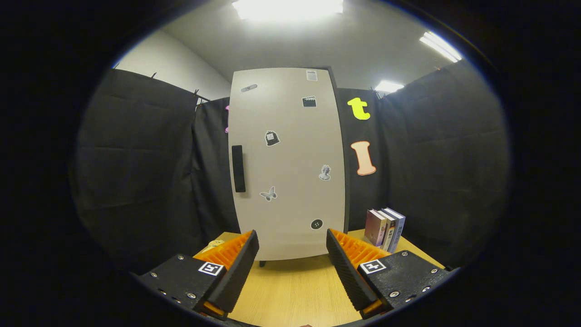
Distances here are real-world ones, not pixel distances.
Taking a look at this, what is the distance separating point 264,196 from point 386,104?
4.438 ft

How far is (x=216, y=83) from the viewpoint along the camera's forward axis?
6.748 feet

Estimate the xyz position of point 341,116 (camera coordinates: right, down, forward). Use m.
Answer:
(0.151, -0.195, 0.431)

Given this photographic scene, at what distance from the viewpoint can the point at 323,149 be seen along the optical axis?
435 millimetres

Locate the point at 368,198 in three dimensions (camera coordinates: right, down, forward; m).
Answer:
(0.606, 0.271, 1.090)

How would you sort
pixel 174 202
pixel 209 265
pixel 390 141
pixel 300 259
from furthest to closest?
pixel 390 141
pixel 174 202
pixel 300 259
pixel 209 265

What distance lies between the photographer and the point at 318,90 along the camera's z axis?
0.429 m

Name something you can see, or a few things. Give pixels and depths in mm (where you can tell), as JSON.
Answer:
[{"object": "cabinet", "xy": [287, 163], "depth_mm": 438}, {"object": "dark vertical handle", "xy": [238, 168], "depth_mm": 403}, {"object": "light wooden table", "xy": [295, 290]}]

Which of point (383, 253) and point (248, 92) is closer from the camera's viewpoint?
point (383, 253)

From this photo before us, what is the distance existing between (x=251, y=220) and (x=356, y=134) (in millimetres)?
1108

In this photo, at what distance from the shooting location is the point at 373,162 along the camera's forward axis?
1.110 m

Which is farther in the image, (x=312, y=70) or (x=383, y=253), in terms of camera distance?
(x=312, y=70)

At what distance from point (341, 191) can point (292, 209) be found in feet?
0.529

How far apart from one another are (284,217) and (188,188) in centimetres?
102.7

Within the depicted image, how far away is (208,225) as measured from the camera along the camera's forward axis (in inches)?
41.38

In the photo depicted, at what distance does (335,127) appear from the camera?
1.416 feet

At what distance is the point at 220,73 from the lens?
2115 mm

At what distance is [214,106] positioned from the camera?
1.227 metres
